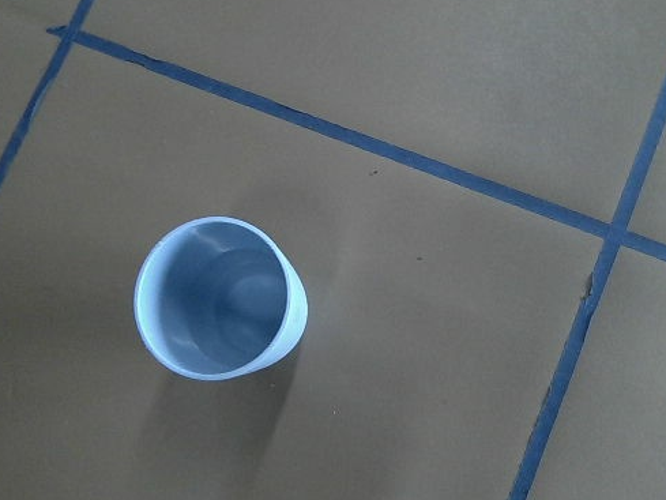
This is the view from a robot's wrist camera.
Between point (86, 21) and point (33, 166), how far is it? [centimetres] 11.1 cm
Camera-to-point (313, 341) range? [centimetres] 40.1 cm
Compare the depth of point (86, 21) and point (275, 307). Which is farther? point (86, 21)
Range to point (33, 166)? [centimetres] 44.9 cm
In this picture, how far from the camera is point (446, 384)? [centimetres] 38.5 cm
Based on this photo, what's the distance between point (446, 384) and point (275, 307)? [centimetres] 11.8 cm
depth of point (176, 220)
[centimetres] 42.8 cm
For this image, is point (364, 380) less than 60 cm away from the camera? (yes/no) yes
